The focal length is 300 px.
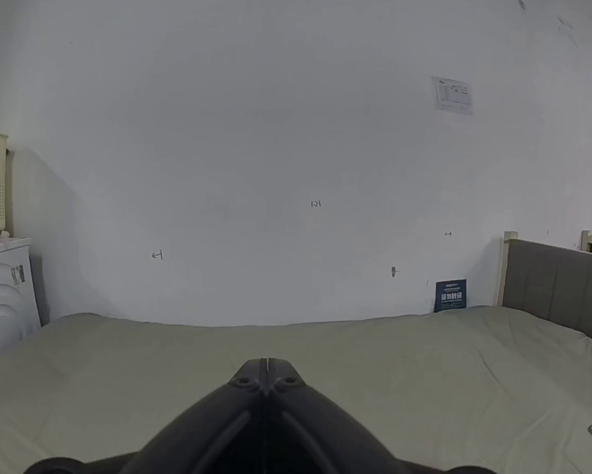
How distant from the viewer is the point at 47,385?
0.54 metres

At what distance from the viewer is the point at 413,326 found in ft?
3.50

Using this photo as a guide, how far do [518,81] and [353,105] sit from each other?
3.397 feet

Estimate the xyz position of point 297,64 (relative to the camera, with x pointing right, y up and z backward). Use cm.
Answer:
(1.5, 70.6, -110.9)

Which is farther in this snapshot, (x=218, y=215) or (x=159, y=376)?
(x=218, y=215)

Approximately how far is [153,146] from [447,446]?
4.349 ft

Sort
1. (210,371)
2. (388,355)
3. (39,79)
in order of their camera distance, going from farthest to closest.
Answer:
1. (39,79)
2. (388,355)
3. (210,371)

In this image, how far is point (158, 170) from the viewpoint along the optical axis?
1.10 meters

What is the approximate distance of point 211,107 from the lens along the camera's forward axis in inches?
43.06

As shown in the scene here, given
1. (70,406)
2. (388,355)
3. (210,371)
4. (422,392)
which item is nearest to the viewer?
(70,406)

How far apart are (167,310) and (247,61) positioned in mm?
1080

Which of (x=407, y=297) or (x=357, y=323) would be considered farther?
(x=407, y=297)

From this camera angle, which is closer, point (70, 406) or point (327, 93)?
point (70, 406)

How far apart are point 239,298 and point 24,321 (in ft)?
3.08

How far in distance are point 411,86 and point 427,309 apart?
0.99 m

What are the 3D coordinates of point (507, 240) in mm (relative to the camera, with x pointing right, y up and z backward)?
(1001, -18, -1216)

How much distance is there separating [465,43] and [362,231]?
1116 millimetres

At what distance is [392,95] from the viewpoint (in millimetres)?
1163

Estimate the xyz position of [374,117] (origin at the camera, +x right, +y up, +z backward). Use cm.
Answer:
(33.1, 49.3, -116.5)

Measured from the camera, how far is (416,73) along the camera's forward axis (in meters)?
1.16

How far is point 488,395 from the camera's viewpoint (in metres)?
0.59

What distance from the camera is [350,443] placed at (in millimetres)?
63

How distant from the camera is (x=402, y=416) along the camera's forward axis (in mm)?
568
